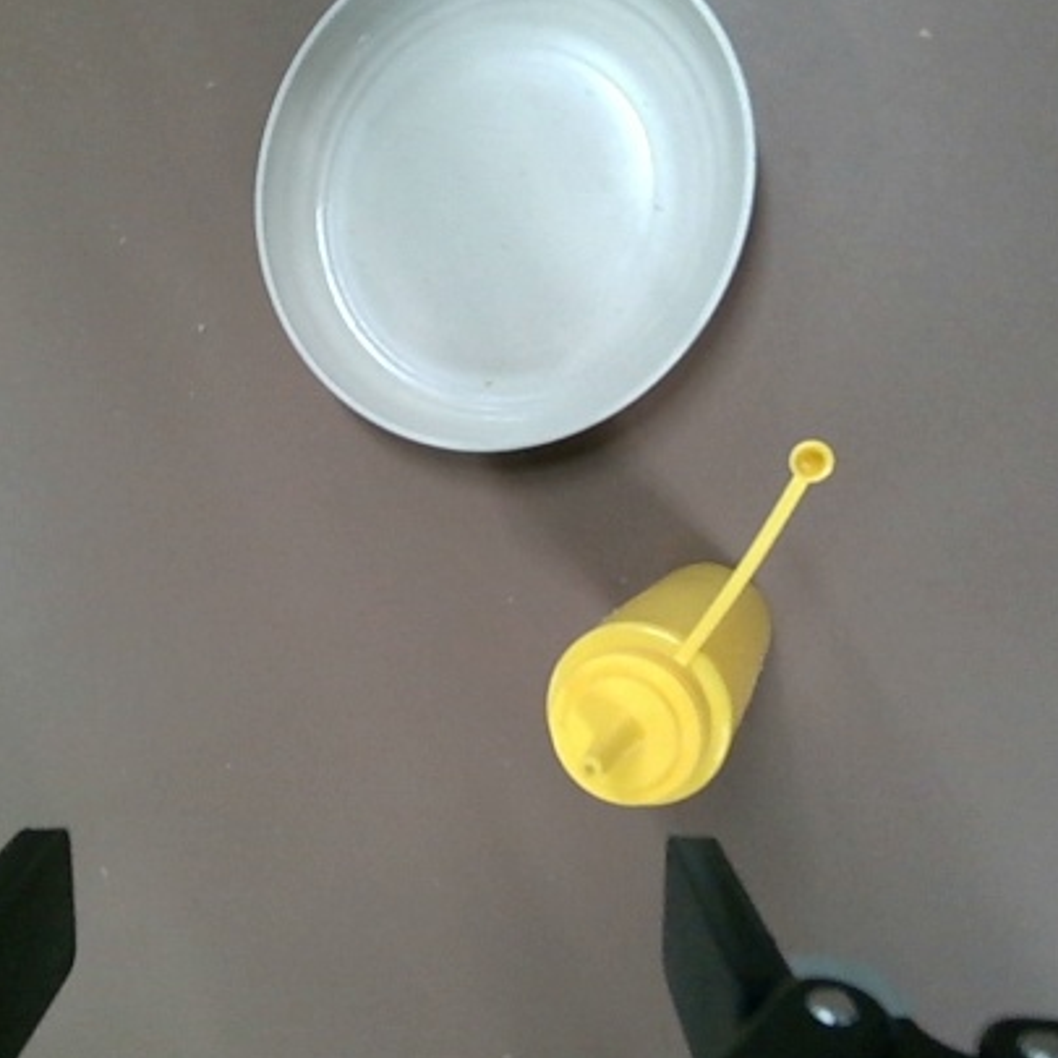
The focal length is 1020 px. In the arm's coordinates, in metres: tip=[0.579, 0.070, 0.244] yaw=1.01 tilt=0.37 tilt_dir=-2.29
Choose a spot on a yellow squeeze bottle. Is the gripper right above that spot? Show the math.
Yellow squeeze bottle: at (651, 693)
Going straight down, the gripper lands at: (545, 698)
Offset right in the image ≈ 0.029 m
Offset up in the image ≈ 0.005 m
Image right, in the arm's axes = (cos(yaw), sin(yaw)) = (cos(1.01), sin(1.01)) = (0.532, 0.847)
Image up, in the arm's axes = (-sin(yaw), cos(yaw)) = (-0.847, 0.532)
Move = offset right × image right + offset up × image up = 0.029 × (0.532, 0.847) + 0.005 × (-0.847, 0.532) = (0.011, 0.027) m
New position = tip + move = (0.579, 0.070) + (0.011, 0.027) = (0.590, 0.097) m
Length of the move = √(0.011² + 0.027²) = 0.029 m
Lined up (within 0.02 m)? 0.029 ≥ 0.02, so no
